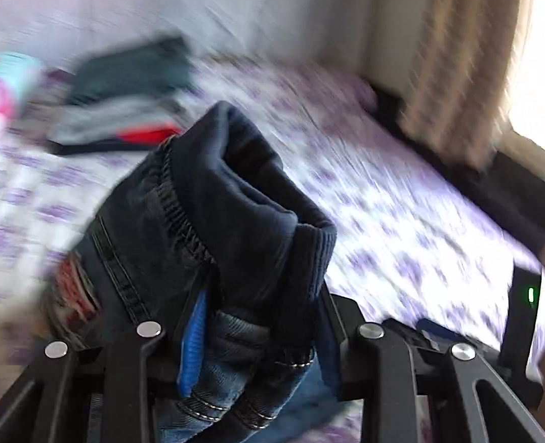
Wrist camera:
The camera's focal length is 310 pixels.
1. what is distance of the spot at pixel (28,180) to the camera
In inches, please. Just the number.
13.9
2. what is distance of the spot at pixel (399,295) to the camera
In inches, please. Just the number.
14.0
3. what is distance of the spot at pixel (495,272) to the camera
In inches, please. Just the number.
17.2
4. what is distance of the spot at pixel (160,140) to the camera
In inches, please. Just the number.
20.3
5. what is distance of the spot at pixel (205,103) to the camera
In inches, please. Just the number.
27.5
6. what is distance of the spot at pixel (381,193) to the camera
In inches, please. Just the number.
23.5
